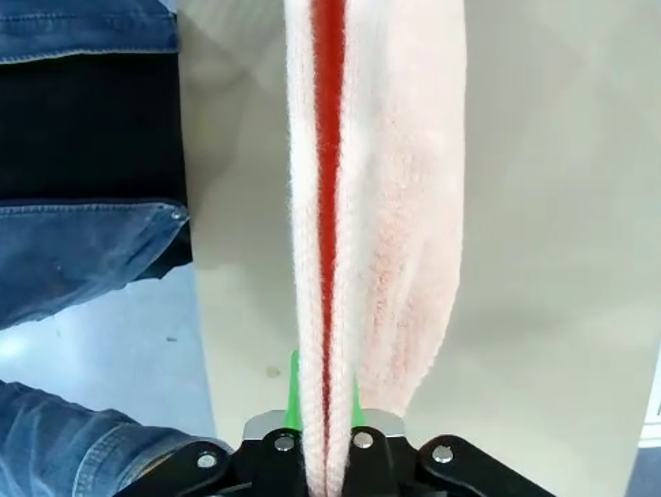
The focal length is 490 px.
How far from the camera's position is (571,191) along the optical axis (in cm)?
49.6

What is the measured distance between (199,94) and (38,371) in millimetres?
2070

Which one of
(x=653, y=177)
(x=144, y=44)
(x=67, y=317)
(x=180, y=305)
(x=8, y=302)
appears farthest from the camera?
(x=67, y=317)

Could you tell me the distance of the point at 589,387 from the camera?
1.744 ft

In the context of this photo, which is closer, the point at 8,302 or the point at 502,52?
the point at 8,302

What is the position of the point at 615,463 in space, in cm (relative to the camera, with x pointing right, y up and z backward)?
(38.1, -28.7, -53.9)

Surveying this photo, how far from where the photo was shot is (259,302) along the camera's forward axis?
0.626 meters

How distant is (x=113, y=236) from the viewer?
0.495 metres

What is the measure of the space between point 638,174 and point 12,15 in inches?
25.53

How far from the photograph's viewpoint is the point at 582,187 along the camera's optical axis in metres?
0.491

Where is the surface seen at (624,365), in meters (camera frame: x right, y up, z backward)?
(0.357, -0.142, -0.513)

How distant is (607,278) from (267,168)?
1.383 ft

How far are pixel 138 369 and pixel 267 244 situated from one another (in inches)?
59.19

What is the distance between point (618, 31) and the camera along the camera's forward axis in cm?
44.2

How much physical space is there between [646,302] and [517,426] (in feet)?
0.729

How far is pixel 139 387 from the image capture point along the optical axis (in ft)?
6.118

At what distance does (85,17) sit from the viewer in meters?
0.416

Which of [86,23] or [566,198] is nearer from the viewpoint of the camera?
[86,23]

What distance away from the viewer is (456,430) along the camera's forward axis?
58.9 centimetres

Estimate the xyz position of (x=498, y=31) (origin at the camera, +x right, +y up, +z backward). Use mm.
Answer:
(183, 236, -482)

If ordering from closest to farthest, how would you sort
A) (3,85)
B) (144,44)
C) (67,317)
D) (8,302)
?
(3,85) < (8,302) < (144,44) < (67,317)

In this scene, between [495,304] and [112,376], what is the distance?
5.952 feet

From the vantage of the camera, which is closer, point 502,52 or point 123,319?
point 502,52
